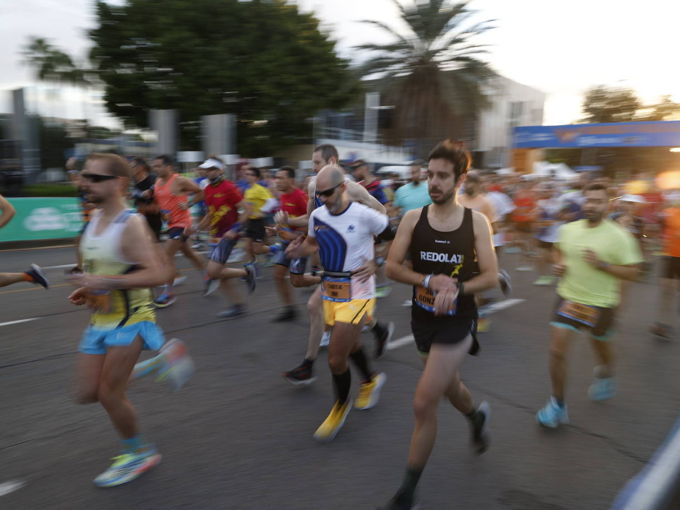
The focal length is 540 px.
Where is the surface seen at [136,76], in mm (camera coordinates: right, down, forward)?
(-9838, -8640, 26256)

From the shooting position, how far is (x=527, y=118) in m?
46.9

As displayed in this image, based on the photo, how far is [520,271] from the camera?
35.8ft

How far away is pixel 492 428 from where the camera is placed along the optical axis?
390 centimetres

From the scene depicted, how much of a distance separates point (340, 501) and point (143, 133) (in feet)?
99.1

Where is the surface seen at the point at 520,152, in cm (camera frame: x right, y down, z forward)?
(1263, -719, 3759)

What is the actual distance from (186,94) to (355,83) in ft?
27.0

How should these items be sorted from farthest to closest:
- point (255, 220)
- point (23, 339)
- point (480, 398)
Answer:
point (255, 220), point (23, 339), point (480, 398)

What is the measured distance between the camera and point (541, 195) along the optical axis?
412 inches

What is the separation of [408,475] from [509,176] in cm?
1570

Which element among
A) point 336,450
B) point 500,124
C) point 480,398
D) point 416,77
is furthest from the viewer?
point 500,124

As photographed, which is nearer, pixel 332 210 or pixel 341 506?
pixel 341 506

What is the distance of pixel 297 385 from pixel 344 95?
2627 centimetres

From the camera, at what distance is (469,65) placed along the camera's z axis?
24395 mm

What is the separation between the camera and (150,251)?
9.93 feet

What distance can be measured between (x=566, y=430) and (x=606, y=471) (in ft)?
1.85

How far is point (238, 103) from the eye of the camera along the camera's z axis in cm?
2799

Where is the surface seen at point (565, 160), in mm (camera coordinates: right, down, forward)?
(20134, -8471, 47899)

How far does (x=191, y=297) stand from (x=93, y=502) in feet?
16.8

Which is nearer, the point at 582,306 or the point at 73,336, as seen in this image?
the point at 582,306

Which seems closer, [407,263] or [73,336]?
[407,263]

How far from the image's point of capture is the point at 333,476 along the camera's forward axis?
10.6ft

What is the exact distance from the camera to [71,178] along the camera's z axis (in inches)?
373
